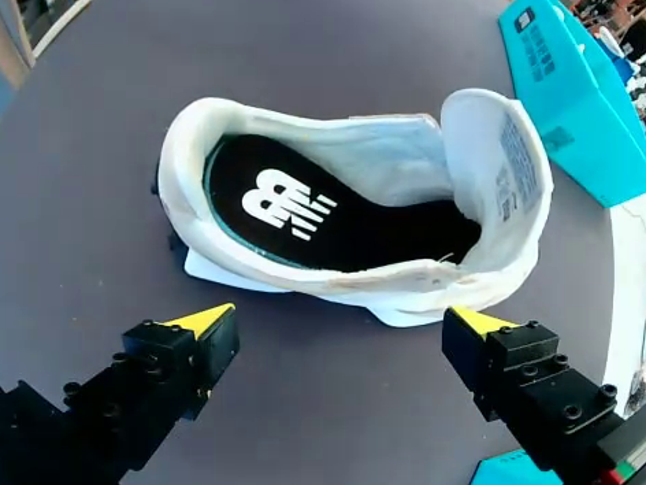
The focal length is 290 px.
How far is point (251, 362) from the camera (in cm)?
17.3
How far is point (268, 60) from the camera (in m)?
0.25
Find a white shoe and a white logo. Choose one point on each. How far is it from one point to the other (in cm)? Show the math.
White shoe: at (320, 230), depth ≈ 15.2 cm
White logo: at (282, 197), depth ≈ 14.2 cm
Difference in the image plane ≈ 2.5 cm
Depth difference = 15.2 − 14.2 = 1.0 cm
Distance = √(difference in the image plane² + depth difference²) = √(2.5² + 1.0²) = 2.7 cm
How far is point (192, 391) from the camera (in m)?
0.06
